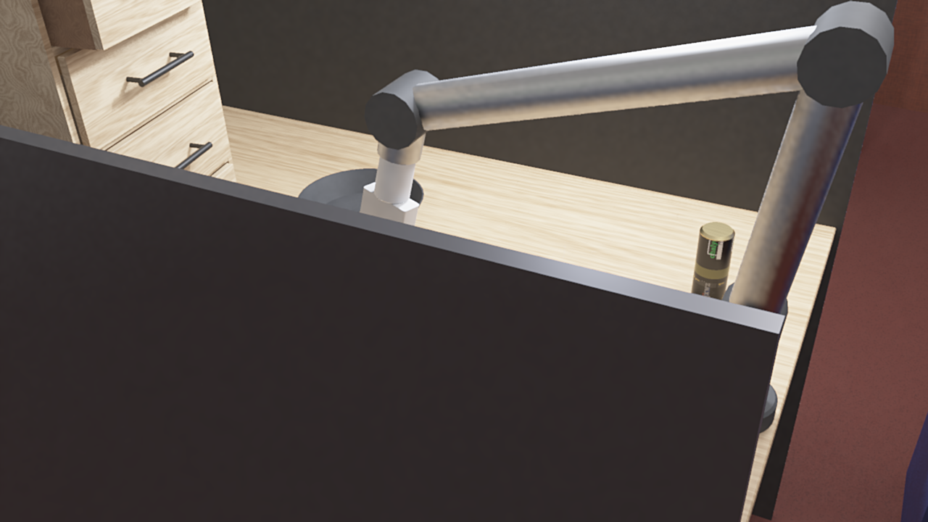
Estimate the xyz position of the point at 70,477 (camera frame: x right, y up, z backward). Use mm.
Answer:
(-511, -281, -1120)

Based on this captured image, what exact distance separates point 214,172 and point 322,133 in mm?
467

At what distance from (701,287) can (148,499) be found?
0.850m

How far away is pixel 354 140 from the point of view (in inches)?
76.47

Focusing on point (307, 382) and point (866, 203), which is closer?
point (307, 382)

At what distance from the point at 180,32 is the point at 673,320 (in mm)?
1036

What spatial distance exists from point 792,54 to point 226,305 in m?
0.612

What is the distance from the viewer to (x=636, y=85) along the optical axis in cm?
97.6

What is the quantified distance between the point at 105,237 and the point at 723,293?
92.6 cm

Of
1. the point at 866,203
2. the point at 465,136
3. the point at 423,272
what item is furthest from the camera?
the point at 866,203

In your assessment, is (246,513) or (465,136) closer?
(246,513)

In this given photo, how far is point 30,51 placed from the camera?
3.607 feet

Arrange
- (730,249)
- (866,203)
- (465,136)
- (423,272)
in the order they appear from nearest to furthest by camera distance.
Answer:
(423,272) → (730,249) → (465,136) → (866,203)

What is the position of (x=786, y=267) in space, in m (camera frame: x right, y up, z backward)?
(0.375, -0.007, -1.001)

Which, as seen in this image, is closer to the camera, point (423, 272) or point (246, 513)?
point (423, 272)

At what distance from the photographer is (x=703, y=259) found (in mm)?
1322

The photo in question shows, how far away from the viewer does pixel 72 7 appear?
106.6 centimetres

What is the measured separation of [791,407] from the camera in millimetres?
1801

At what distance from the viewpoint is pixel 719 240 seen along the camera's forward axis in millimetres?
1294

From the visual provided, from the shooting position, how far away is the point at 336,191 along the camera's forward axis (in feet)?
5.596

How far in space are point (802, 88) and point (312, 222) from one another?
54.7 cm

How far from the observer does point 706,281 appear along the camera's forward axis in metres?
1.337

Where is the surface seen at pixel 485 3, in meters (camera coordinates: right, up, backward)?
(0.041, 0.498, -1.664)
